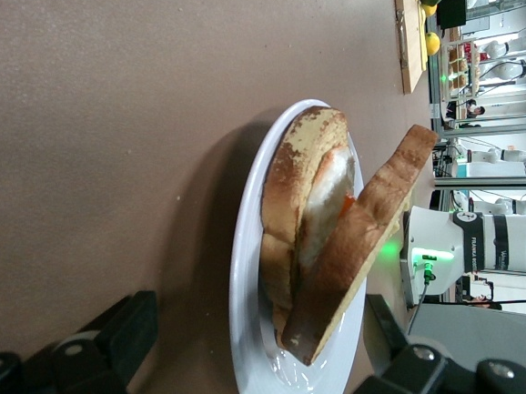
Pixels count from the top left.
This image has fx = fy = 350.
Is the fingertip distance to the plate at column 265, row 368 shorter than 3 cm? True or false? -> False
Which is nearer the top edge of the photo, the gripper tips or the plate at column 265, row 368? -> The gripper tips
